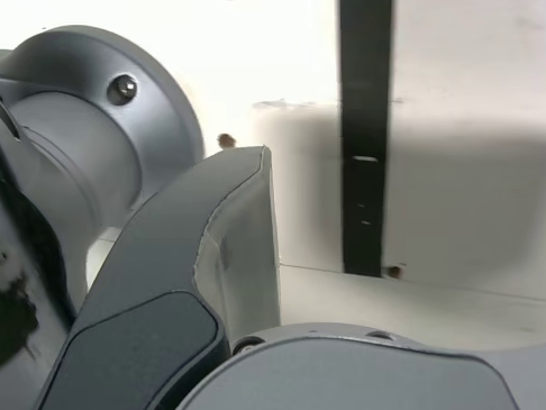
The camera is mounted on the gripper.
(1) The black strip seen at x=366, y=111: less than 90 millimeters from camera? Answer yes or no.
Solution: no
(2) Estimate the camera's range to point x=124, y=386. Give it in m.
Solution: Roughly 0.062 meters from the viewpoint.
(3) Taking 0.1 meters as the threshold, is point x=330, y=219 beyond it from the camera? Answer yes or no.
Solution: yes
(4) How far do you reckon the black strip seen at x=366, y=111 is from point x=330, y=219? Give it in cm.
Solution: That's roughly 5.8 centimeters.
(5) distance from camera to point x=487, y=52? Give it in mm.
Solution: Point x=487, y=52 sits about 151 millimeters away.
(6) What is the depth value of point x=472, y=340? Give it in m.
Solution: 0.233 meters.
